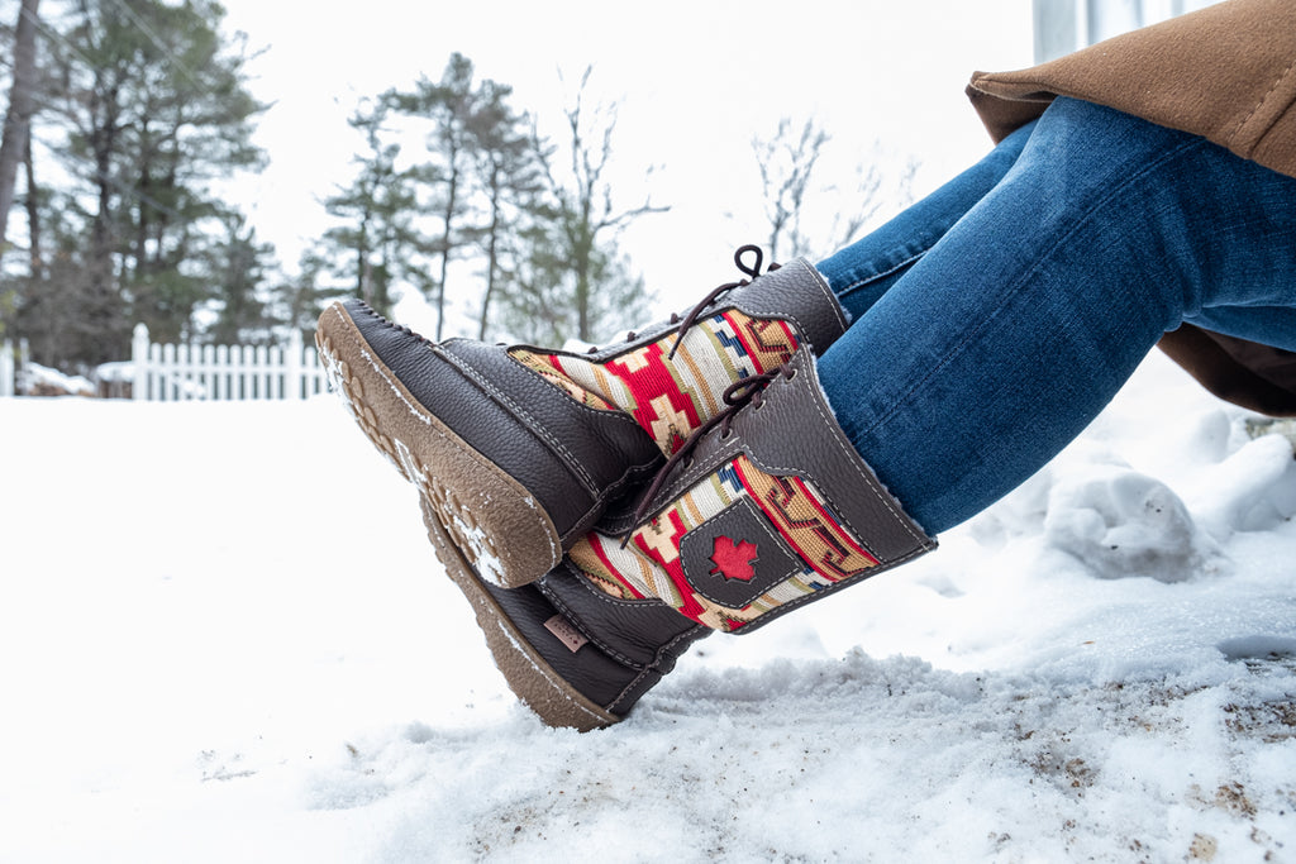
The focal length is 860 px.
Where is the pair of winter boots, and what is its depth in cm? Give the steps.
Position in the image: (628, 480)
Endpoints: (379, 448), (933, 542)
Size in the image = sqrt((933 - 379)^2 + (542 - 448)^2) = 562 px
Actual size ≈ 41.6 cm
Distance = focal length * actual size / size in the image = 860 * 41.6 / 562 = 63.7 cm
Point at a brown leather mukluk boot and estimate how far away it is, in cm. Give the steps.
Position in the image: (557, 411)
Endpoints: (386, 453), (846, 325)
Size in the image = sqrt((846 - 386)^2 + (453 - 325)^2) = 477 px
Actual size ≈ 35.8 cm
Distance = focal length * actual size / size in the image = 860 * 35.8 / 477 = 64.5 cm
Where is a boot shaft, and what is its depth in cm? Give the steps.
Position in the image: (758, 516)
Endpoints: (592, 583), (872, 472)
Size in the image = sqrt((872 - 592)^2 + (583 - 472)^2) = 301 px
Actual size ≈ 18.9 cm
Distance = focal length * actual size / size in the image = 860 * 18.9 / 301 = 54.0 cm
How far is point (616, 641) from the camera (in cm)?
65.9
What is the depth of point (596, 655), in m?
0.657
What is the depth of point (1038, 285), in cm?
47.9
